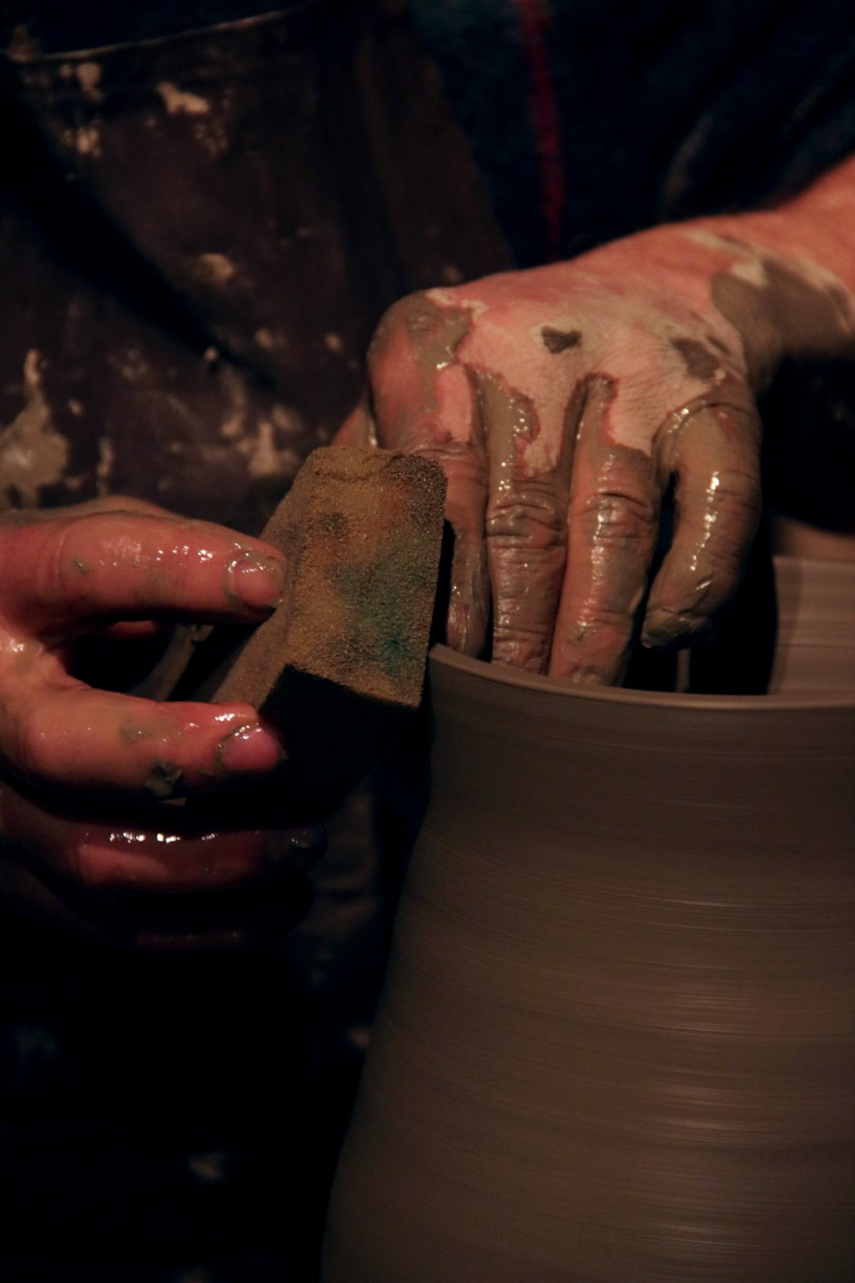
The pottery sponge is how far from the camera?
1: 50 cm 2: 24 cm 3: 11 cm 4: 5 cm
1: 50 cm
